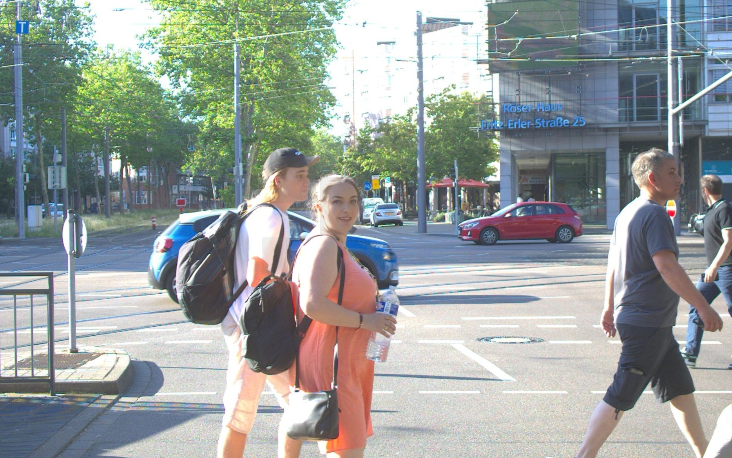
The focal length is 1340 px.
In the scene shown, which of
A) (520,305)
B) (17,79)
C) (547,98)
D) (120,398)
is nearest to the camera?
(120,398)

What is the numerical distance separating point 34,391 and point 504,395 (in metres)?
3.77

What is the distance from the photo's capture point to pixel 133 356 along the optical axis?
1263cm

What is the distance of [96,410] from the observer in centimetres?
1002

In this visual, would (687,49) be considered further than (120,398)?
Yes

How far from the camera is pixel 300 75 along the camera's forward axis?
75998 millimetres

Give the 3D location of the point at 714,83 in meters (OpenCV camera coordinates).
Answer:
(16.13, -6.70, 62.26)

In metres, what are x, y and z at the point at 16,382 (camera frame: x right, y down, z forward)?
(-2.74, 1.20, 10.51)

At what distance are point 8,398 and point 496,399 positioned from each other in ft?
12.6

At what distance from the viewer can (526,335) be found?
51.6 feet

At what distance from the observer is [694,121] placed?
5860 centimetres

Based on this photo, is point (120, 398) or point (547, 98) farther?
point (547, 98)

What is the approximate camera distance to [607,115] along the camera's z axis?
208 feet

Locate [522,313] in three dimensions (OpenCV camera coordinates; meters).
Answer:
(2.15, 1.16, 18.45)

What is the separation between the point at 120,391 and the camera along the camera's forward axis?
422 inches

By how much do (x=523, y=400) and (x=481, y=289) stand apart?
1320cm

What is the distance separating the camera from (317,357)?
5.34 m

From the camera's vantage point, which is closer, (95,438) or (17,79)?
(95,438)

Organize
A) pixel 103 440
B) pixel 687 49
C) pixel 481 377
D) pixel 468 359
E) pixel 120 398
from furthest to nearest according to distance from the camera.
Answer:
pixel 687 49 → pixel 468 359 → pixel 481 377 → pixel 120 398 → pixel 103 440

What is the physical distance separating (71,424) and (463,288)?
50.2ft

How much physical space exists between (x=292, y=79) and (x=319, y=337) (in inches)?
2905

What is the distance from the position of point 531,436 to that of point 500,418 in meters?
0.77

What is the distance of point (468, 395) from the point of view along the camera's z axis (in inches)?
426
